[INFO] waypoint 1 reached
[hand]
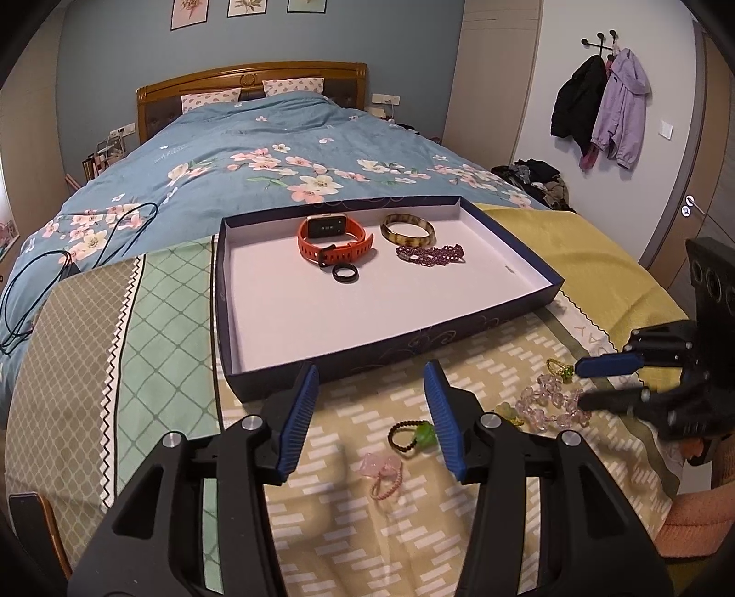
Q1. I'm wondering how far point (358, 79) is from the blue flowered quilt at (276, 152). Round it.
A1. 64 in

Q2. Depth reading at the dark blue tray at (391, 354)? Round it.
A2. 7 in

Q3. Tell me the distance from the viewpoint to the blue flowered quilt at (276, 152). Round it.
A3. 29 in

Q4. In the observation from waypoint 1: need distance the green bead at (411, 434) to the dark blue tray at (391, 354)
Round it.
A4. 2 in

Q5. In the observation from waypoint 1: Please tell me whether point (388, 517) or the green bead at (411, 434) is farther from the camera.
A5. the green bead at (411, 434)

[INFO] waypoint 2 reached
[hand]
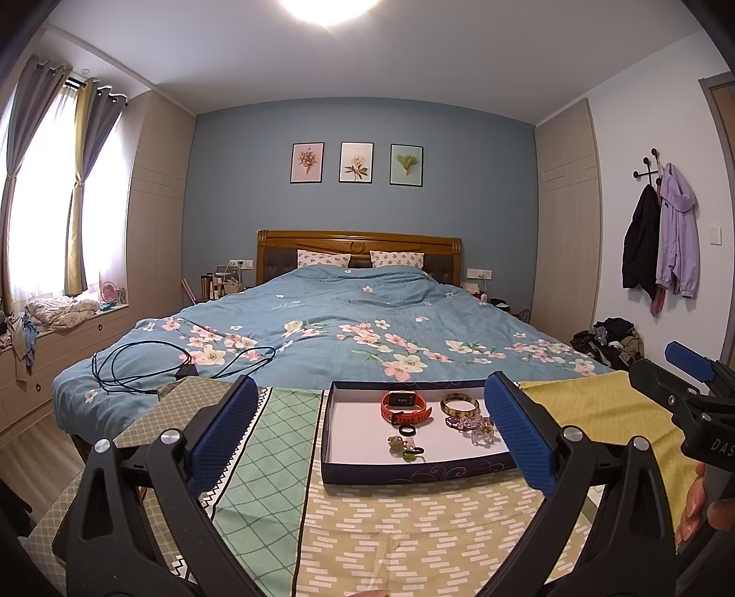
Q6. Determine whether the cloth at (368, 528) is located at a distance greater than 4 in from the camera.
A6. yes

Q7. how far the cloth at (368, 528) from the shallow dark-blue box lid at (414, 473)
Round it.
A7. 3 in

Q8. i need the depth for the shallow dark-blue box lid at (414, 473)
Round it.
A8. 10 in

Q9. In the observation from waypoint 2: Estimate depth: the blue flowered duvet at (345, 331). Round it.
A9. 35 in

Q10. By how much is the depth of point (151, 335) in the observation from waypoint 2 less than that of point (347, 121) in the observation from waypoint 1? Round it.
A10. 29 in

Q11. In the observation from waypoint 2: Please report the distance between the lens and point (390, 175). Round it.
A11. 94 in

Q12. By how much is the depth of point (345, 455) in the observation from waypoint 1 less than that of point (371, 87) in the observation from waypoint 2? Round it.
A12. 76 in

